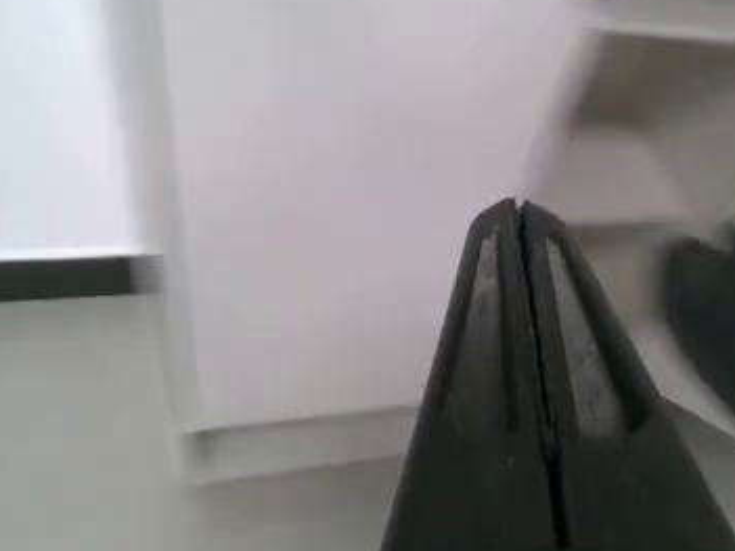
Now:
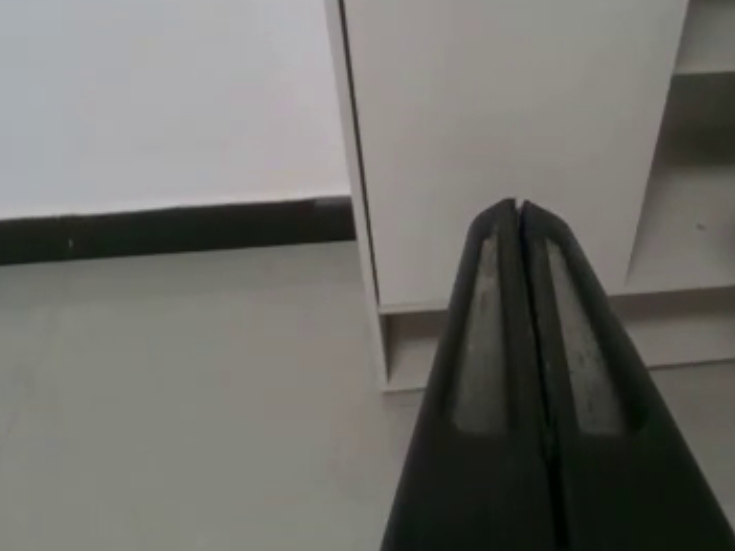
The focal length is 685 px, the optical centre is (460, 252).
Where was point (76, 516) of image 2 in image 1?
out of view
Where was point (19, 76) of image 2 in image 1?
out of view
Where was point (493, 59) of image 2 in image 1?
[260, 384]
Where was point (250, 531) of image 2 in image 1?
out of view
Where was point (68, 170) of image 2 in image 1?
out of view
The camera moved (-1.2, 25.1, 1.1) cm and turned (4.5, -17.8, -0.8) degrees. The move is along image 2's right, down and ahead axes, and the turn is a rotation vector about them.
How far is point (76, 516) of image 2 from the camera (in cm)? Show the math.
Match in image 1: out of view, so can't triangulate
Depth ≈ 59.1 cm
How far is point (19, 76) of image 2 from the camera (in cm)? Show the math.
Match in image 1: out of view, so can't triangulate
Depth ≈ 65.2 cm
